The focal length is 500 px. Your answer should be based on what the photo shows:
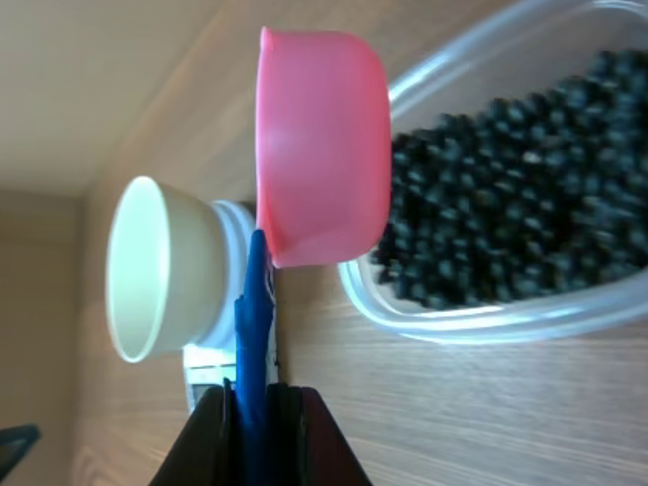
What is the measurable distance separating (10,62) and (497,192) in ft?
2.209

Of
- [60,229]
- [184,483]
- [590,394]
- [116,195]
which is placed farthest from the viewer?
[60,229]

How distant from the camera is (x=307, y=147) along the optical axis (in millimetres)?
123

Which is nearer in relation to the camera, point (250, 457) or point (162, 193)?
point (250, 457)

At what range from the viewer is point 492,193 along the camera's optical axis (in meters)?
0.233

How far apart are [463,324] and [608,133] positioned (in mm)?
95

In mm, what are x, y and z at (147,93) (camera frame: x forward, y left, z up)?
(742, 274, 232)

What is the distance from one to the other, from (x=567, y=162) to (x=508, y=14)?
67 millimetres

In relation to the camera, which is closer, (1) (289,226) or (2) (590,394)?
(1) (289,226)

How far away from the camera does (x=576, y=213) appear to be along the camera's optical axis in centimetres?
21.6

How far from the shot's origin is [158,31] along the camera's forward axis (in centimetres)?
60.8

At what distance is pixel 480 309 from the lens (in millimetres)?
204

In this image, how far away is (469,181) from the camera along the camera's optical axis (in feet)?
0.780

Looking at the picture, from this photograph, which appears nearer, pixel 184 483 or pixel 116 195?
pixel 184 483

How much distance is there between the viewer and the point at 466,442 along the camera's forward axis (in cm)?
28.3

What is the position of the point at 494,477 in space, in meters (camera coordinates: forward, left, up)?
(0.269, -0.086, -0.120)

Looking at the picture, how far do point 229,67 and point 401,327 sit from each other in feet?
1.360

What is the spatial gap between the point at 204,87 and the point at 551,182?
471mm

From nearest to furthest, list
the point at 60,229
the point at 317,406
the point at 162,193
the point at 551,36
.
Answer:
1. the point at 317,406
2. the point at 551,36
3. the point at 162,193
4. the point at 60,229

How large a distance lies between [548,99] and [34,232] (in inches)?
44.21

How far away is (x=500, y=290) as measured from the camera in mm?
226

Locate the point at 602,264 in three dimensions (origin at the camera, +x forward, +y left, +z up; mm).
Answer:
(199, -103, -8)

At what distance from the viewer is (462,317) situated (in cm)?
20.8
